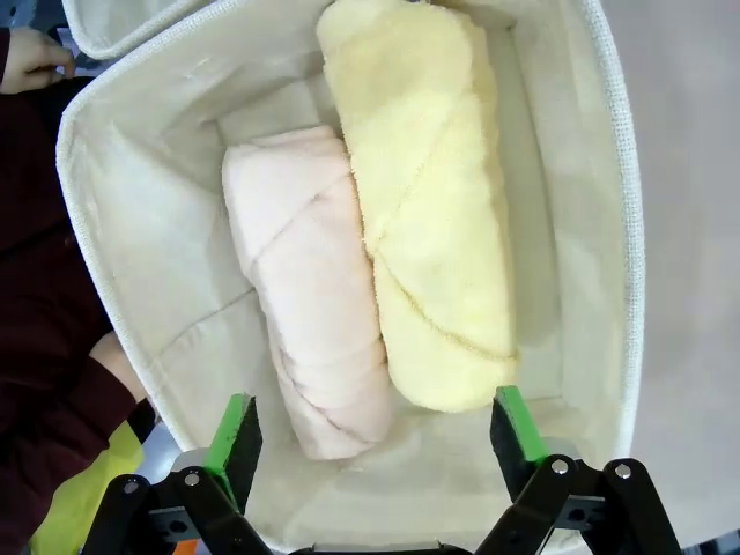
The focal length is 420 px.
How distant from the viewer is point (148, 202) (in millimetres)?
195

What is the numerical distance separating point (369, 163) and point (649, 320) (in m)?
0.230

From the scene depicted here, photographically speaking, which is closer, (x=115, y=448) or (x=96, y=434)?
(x=96, y=434)

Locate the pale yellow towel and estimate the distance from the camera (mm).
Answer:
[435,208], 182 mm

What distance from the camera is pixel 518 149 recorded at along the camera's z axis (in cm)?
23.2

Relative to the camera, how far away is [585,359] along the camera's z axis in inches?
9.42

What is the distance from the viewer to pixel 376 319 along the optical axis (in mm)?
234

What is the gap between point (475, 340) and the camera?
209 mm

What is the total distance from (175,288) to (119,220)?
49 mm

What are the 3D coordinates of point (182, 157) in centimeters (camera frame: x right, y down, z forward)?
(-10.8, -7.3, 21.9)

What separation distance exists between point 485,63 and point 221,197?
0.568 ft

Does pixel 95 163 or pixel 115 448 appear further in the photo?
pixel 115 448

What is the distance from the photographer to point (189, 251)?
0.222m

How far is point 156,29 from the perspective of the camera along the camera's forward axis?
143mm

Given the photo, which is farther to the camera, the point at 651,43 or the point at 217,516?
the point at 651,43

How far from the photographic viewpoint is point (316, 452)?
26.5 centimetres

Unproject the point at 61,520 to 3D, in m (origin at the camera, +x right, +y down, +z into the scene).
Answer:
(-0.926, 0.714, 0.868)

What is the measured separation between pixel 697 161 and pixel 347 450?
0.304m
